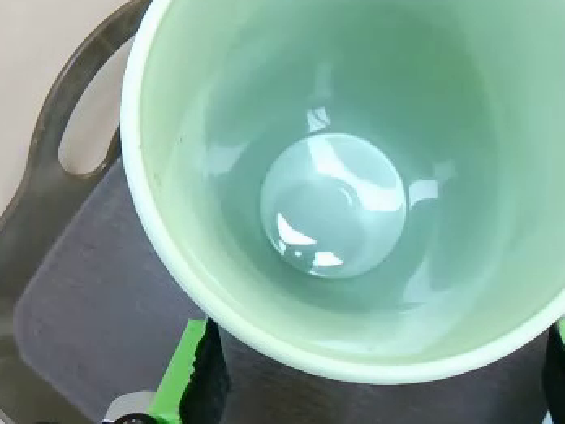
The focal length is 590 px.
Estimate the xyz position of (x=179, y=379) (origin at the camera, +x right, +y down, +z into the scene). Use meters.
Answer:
(-0.022, 0.034, 0.117)

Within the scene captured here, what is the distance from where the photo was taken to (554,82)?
11.0cm

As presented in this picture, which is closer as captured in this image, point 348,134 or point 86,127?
point 348,134

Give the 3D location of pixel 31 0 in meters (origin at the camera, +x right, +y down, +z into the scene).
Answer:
(-0.130, -0.103, 0.268)

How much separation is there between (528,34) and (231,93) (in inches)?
2.95

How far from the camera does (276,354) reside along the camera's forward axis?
0.089 m

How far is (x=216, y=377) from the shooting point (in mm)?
133

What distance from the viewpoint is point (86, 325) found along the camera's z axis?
0.828 ft

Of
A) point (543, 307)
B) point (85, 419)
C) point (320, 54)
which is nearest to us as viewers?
point (543, 307)

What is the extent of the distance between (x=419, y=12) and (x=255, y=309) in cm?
7.7

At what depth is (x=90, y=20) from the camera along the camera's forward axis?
0.873 feet

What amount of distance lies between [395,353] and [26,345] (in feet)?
0.687

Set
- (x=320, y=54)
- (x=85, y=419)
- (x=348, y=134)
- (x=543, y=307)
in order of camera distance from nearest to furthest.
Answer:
(x=543, y=307) → (x=320, y=54) → (x=348, y=134) → (x=85, y=419)

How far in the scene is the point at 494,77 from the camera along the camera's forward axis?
131 millimetres

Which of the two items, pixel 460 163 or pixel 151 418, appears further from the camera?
pixel 460 163

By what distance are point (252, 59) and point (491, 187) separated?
71 mm

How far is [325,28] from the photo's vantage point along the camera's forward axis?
0.145 metres

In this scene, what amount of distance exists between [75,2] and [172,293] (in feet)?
0.483

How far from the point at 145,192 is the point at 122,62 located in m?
0.191

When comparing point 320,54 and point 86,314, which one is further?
point 86,314

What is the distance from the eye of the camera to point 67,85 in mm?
226

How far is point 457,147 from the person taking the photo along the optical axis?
16.7 cm

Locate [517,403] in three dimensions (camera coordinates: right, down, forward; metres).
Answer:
(0.103, 0.089, 0.243)
